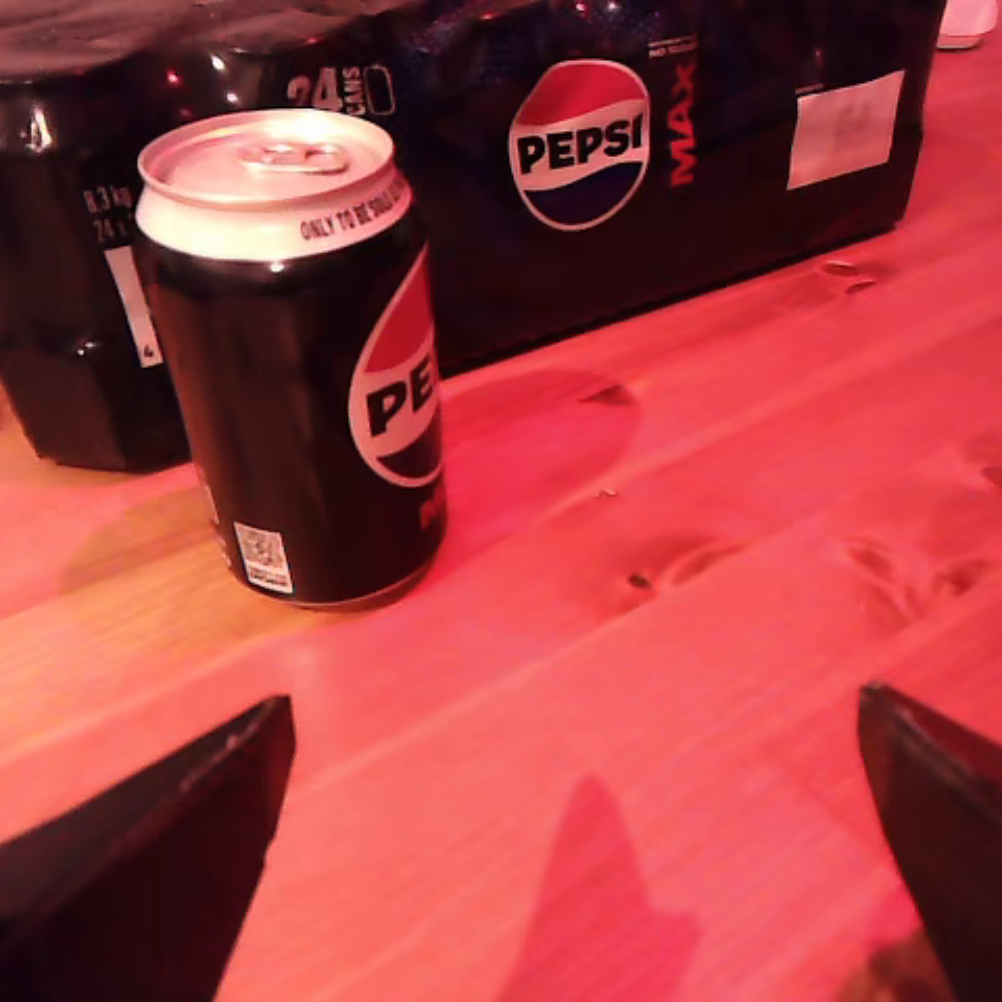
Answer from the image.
For my lab report, what is the width of the can at (x=282, y=255) in cm? Just the number.
=> 6.0
Length of the can at (x=282, y=255) (longest side) in cm? Just the number.
=> 12.4
